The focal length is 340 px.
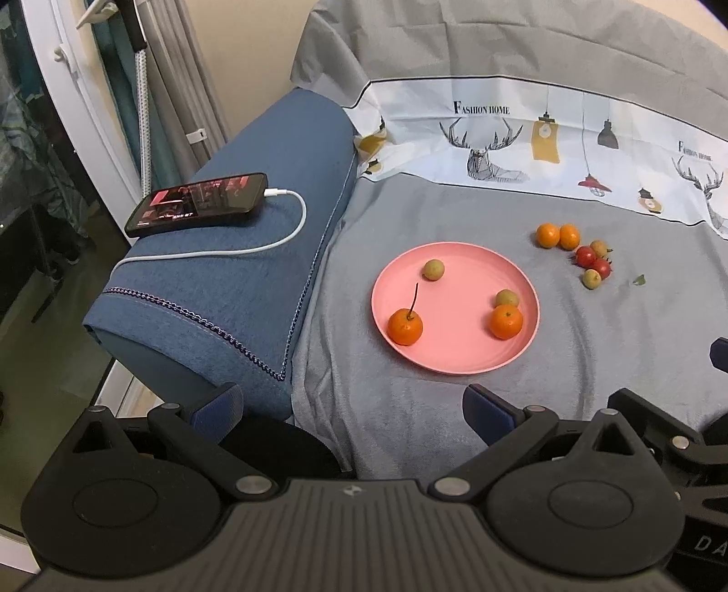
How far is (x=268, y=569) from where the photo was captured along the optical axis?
1.50 inches

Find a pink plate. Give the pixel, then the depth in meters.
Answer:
(455, 360), 0.349 meters

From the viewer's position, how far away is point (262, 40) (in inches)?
28.17

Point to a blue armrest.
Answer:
[241,282]

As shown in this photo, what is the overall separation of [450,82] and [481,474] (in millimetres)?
733

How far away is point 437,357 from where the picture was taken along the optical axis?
1.161 feet

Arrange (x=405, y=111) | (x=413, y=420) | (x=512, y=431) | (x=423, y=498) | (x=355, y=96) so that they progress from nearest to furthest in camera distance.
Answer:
(x=423, y=498) → (x=512, y=431) → (x=413, y=420) → (x=355, y=96) → (x=405, y=111)

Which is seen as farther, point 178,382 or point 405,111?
point 405,111

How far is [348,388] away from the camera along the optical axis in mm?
340

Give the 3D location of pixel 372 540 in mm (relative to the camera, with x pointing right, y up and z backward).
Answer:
(3, -39, -46)

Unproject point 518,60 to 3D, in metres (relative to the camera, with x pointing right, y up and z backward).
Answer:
(0.333, 0.499, -0.496)

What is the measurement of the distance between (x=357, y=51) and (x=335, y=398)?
2.145 ft

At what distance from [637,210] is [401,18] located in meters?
0.606

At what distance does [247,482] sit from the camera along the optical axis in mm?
60

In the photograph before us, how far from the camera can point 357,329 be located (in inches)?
15.18

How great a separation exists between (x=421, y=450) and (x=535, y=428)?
0.242 m

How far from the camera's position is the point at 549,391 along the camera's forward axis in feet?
1.014

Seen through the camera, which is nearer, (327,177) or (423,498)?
(423,498)

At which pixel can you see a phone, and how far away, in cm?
(198, 204), 31.4 cm

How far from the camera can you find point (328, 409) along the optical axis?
0.325m
